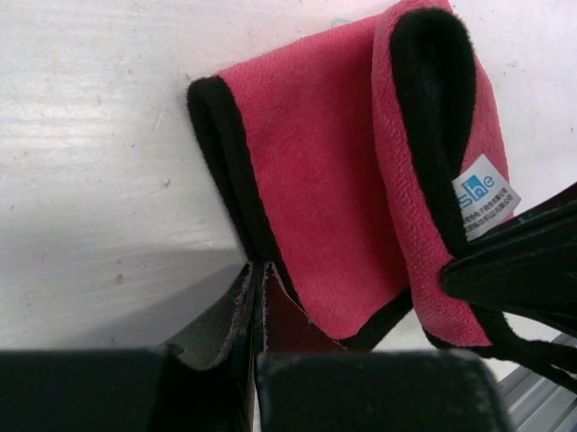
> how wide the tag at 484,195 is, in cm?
approximately 1.7 centimeters
